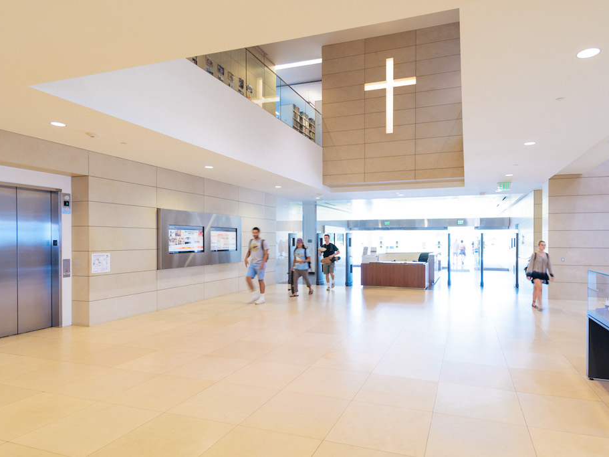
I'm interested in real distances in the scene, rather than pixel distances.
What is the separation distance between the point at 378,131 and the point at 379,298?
15.8 ft

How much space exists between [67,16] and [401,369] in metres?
4.63

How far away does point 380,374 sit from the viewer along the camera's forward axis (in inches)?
171

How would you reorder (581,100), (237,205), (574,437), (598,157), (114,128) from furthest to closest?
(237,205), (598,157), (114,128), (581,100), (574,437)

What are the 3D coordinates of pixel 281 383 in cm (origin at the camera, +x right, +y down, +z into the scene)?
(-24, 170, 417)

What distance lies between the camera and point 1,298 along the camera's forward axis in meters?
6.53

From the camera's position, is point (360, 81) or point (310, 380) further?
point (360, 81)

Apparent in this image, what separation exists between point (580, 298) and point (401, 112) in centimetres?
697

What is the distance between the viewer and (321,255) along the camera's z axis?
11.7 m

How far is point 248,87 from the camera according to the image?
27.4 feet

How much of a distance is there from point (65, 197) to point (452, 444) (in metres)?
7.32

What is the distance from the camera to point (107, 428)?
3346mm

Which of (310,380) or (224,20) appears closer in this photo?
(224,20)

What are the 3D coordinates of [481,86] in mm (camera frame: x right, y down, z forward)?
(1898, -1517, 3867)

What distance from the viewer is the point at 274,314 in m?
7.99

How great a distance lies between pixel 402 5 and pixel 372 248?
409 inches

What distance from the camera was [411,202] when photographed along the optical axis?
15.5m

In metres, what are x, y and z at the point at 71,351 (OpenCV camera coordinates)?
(-3.22, 1.72, 5.64)

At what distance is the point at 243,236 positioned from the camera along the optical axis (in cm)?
1126

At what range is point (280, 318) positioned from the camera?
7.57 m

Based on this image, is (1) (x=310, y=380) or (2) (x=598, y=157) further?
(2) (x=598, y=157)

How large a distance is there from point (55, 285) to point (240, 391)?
4.99 meters

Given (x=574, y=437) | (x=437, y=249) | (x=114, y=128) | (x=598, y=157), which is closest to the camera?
(x=574, y=437)
